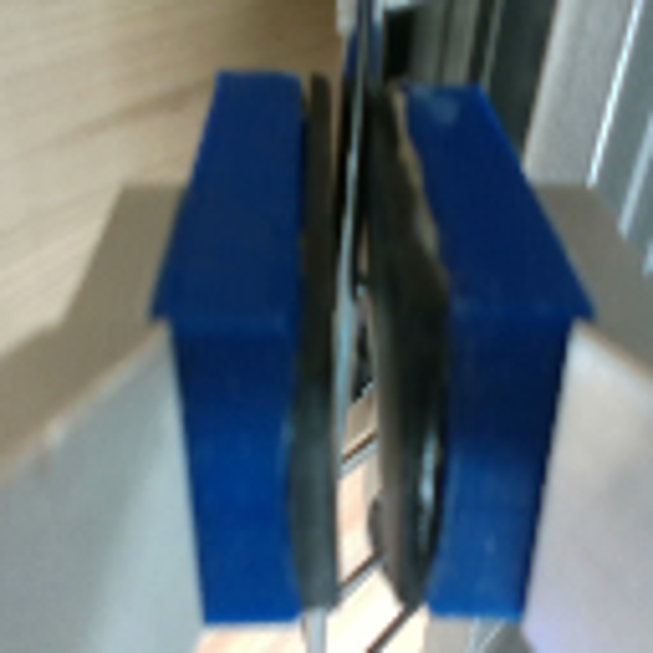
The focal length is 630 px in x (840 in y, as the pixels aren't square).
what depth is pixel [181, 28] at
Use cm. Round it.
17 centimeters.
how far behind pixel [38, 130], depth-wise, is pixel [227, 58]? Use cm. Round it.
3 centimeters.
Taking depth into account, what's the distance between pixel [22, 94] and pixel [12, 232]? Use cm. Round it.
3 centimeters.
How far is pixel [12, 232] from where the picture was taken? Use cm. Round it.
16 centimeters.
